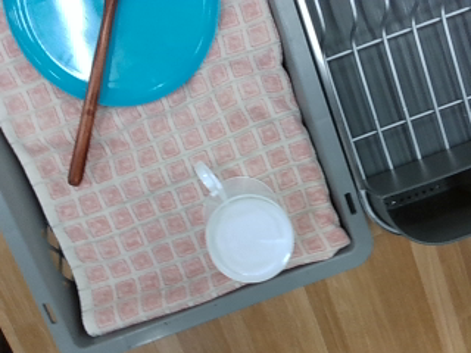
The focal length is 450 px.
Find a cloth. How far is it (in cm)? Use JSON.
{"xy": [128, 227], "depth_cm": 41.5}
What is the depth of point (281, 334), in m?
0.54
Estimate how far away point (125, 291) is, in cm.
42.2
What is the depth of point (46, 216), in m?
0.43
